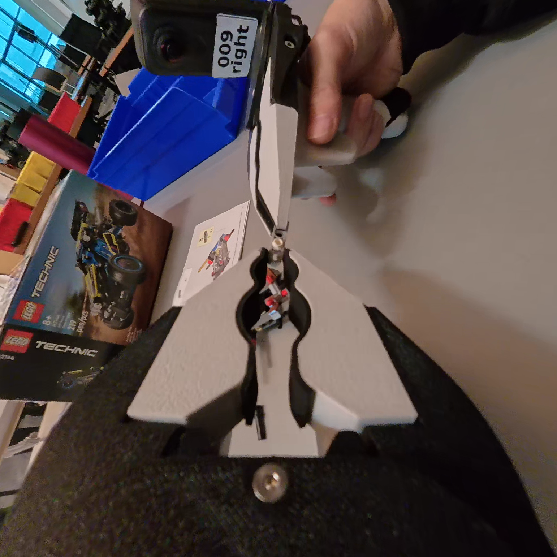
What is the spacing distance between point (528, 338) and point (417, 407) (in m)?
0.119

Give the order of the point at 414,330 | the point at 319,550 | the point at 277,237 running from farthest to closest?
1. the point at 414,330
2. the point at 277,237
3. the point at 319,550

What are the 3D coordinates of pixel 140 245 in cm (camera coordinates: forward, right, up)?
(39.6, -19.0, 4.6)

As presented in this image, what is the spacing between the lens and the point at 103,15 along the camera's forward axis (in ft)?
8.260

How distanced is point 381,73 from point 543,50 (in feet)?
0.324

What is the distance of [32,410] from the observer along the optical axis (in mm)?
956

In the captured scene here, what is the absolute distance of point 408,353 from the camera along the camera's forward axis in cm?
8.0

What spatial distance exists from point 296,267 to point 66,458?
9.1cm

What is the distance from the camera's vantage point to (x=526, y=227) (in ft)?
0.532

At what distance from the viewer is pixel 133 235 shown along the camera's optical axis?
0.389 metres

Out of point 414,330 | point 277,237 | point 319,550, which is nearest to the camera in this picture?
point 319,550

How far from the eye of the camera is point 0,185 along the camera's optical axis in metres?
1.731

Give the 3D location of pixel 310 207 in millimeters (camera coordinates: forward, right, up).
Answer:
(273, 29, 66)

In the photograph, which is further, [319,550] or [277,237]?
[277,237]

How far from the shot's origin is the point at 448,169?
0.664 feet

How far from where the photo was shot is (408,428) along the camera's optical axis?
0.063 m

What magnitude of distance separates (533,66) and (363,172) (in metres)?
0.117

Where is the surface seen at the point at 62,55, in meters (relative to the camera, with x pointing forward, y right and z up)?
(3.880, -2.901, 2.990)

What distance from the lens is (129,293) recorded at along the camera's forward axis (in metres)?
0.371

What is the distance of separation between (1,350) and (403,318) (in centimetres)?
35.6

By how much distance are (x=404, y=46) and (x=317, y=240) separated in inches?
5.68

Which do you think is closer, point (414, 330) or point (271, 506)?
point (271, 506)

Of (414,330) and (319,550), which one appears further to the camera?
(414,330)
